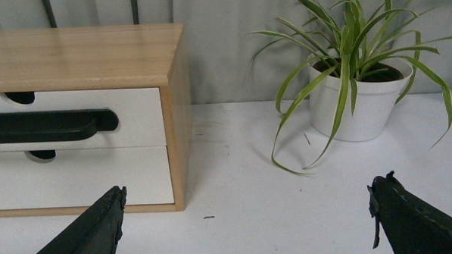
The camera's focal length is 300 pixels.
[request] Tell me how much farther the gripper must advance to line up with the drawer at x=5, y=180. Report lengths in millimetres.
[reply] The forward distance from the fingertips along the approach axis to the drawer at x=5, y=180 is 232 mm.
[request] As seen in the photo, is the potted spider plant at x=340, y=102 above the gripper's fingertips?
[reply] Yes.
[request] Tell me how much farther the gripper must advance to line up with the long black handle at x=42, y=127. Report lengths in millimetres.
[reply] The forward distance from the fingertips along the approach axis to the long black handle at x=42, y=127 is 210 mm.
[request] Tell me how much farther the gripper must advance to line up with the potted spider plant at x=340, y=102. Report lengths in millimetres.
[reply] The forward distance from the fingertips along the approach axis to the potted spider plant at x=340, y=102 is 349 mm.
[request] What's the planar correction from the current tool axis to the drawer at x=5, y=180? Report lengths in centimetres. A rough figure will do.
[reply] The sideways and vertical offset from the gripper's axis to the drawer at x=5, y=180 is 29 cm left and 21 cm down.
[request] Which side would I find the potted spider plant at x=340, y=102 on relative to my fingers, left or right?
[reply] Compared with the jaws, the potted spider plant at x=340, y=102 is off to the right.
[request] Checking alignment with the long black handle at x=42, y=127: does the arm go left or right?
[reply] Relative to the gripper, the long black handle at x=42, y=127 is on the left.
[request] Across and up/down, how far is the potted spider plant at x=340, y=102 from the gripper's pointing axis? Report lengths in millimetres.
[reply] The in-plane displacement from the gripper axis to the potted spider plant at x=340, y=102 amounts to 196 mm right and 145 mm down.
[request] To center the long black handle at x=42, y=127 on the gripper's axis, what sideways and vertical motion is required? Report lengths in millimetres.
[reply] The sideways and vertical offset from the gripper's axis to the long black handle at x=42, y=127 is 197 mm left and 106 mm down.
